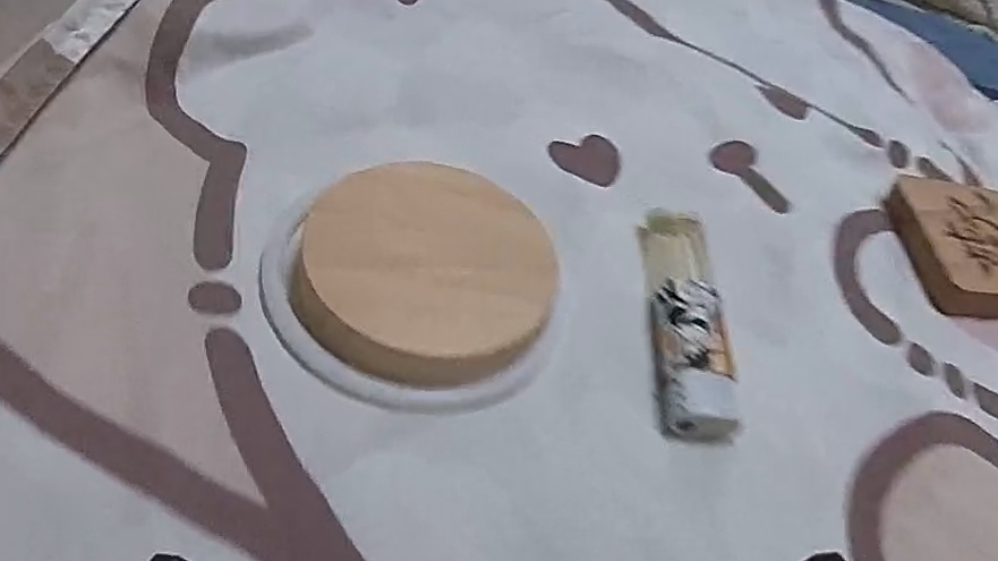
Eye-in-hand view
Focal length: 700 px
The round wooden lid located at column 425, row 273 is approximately 6.5 centimetres in width.
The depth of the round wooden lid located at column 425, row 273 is 17.0 centimetres.
